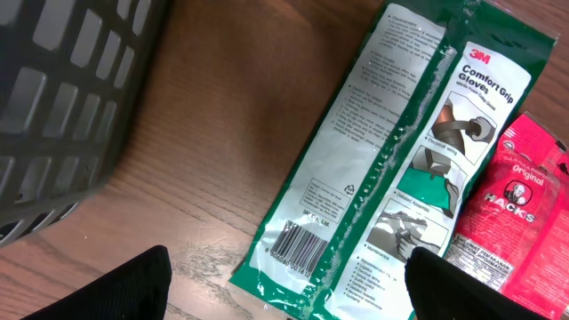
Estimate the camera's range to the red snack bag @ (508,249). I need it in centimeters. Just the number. 20.9
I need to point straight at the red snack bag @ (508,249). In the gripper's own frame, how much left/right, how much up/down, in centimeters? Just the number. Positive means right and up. (16.4, -7.8)
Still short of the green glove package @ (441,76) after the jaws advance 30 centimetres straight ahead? no
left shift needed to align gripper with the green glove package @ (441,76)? no
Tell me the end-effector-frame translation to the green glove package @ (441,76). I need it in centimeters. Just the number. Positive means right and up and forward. (12.2, 3.2, 16.0)
